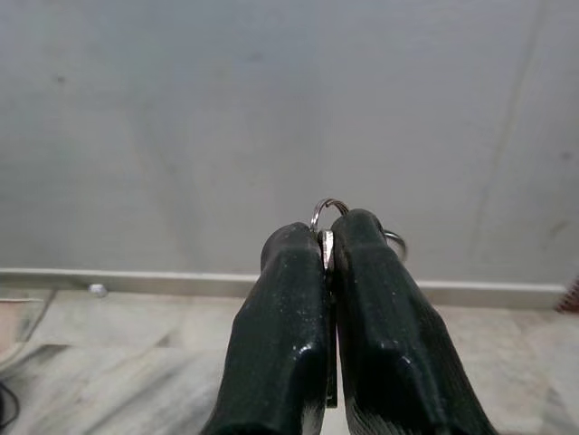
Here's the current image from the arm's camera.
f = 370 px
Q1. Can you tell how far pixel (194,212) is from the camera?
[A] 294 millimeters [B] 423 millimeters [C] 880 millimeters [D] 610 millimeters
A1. C

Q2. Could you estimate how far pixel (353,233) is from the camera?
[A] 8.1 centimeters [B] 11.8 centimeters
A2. A

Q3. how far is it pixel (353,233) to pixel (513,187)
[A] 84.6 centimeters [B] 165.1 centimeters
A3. A

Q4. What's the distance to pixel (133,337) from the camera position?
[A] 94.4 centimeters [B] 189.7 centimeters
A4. A

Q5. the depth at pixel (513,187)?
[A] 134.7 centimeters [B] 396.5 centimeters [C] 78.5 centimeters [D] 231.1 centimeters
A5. C

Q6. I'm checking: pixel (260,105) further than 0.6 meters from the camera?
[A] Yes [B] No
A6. A

